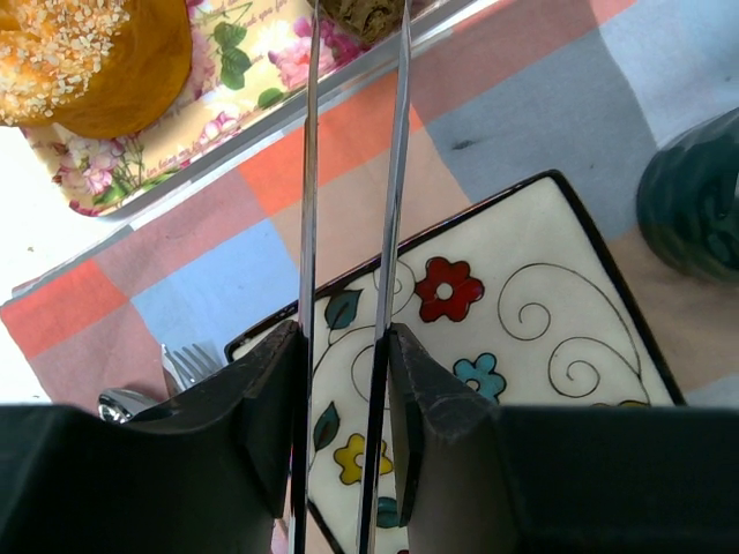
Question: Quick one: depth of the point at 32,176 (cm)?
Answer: 28.2 centimetres

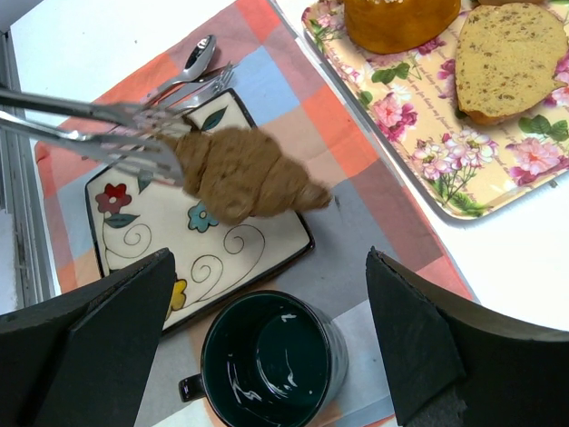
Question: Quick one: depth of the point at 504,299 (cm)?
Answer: 25.8 centimetres

